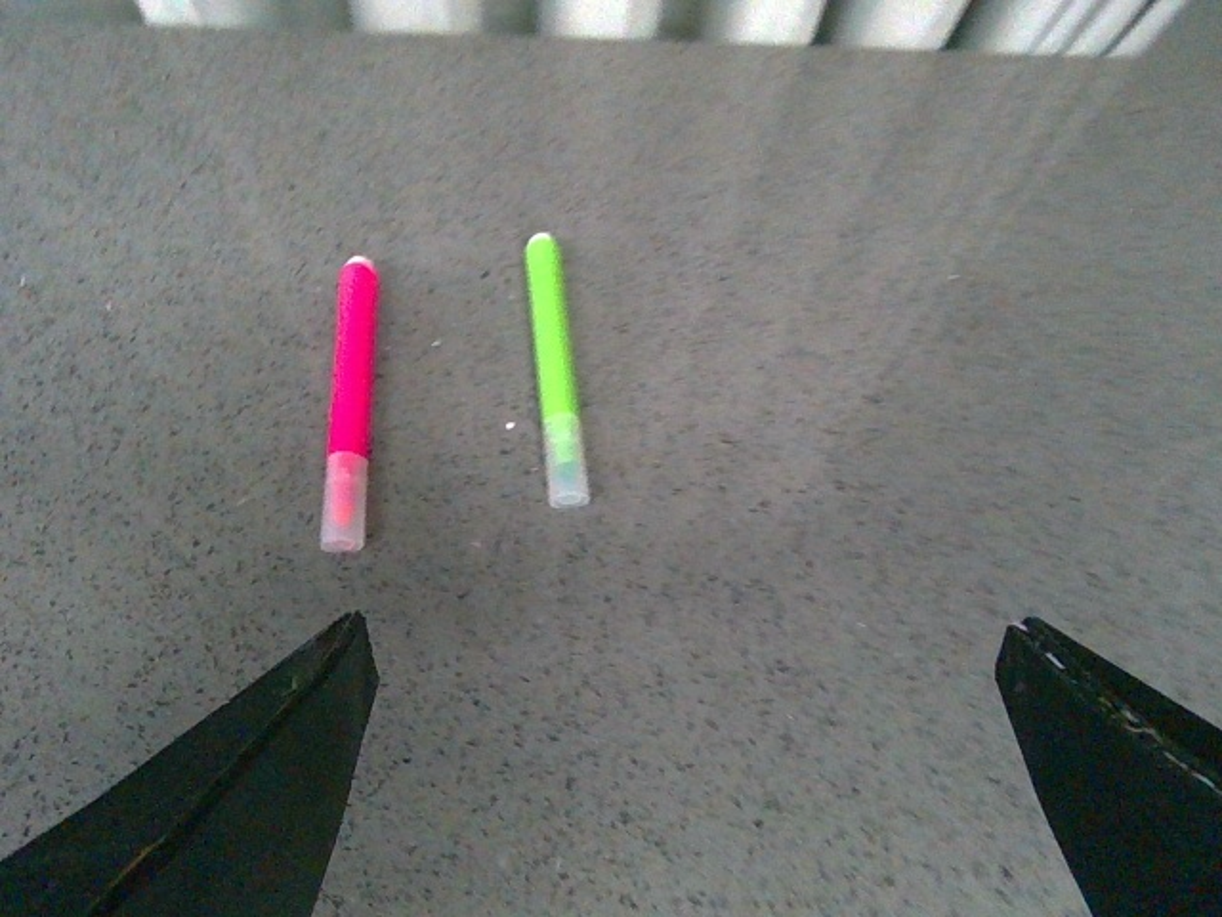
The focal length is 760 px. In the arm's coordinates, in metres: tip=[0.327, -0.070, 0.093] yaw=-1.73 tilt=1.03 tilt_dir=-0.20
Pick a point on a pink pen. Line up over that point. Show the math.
Pink pen: pixel (346, 486)
Going straight down, the gripper lands at: (593, 788)
Offset right in the image ≈ -0.095 m
Offset up in the image ≈ 0.100 m
Image right, in the arm's axes = (cos(yaw), sin(yaw)) = (cos(-1.73), sin(-1.73)) = (-0.159, -0.987)
Image up, in the arm's axes = (-sin(yaw), cos(yaw)) = (0.987, -0.159)
Move = offset right × image right + offset up × image up = -0.095 × (-0.159, -0.987) + 0.100 × (0.987, -0.159) = (0.114, 0.078) m
Target = tip + move = (0.327, -0.070) + (0.114, 0.078) = (0.441, 0.008) m
Distance to move = √(0.114² + 0.078²) = 0.138 m
Lined up already (within 0.02 m)? 0.138 ≥ 0.02, so no
